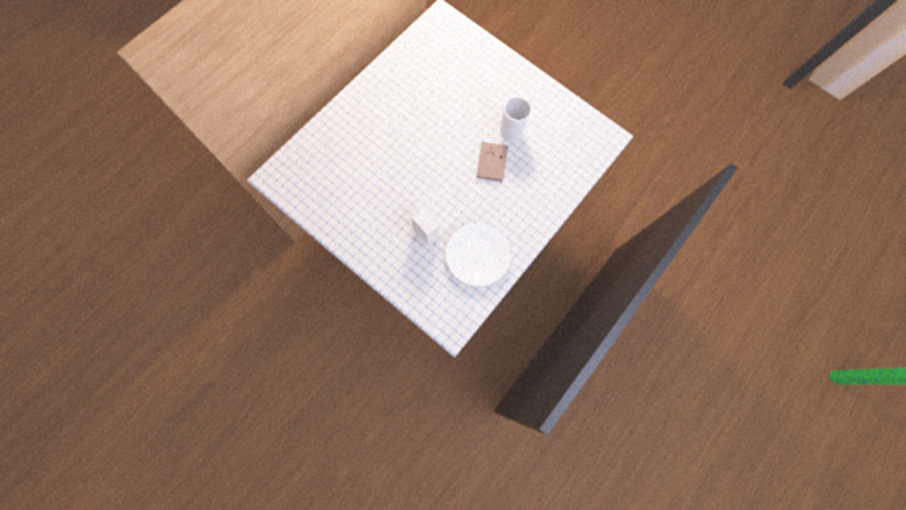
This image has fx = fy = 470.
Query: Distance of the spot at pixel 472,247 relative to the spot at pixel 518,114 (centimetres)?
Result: 39.8 cm
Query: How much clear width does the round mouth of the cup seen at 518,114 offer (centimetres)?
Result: 6.9 cm
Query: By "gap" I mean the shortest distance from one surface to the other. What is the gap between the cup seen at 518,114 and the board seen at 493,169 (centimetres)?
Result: 2.2 cm
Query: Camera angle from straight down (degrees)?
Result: 16°
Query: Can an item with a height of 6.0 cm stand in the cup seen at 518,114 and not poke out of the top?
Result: Yep
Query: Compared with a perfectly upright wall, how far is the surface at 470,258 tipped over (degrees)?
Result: 90°
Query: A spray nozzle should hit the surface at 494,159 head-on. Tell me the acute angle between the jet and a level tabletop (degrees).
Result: 87°
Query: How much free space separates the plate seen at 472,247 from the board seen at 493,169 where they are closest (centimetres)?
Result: 13.7 cm
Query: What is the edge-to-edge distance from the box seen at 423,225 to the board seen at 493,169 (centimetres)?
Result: 18.8 cm
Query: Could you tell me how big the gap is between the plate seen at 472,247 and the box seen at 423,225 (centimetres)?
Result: 3.1 cm
